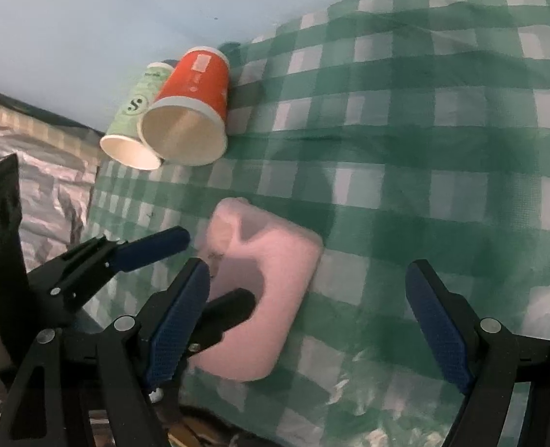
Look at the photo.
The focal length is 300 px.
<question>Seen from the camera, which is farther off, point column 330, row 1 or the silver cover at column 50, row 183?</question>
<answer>The silver cover at column 50, row 183 is the farther one.</answer>
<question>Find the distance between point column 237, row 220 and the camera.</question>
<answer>That's 6.3 inches.</answer>
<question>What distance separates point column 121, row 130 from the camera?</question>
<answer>Somewhere near 12.2 inches.</answer>
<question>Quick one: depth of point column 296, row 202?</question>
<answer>8.6 inches from the camera.</answer>
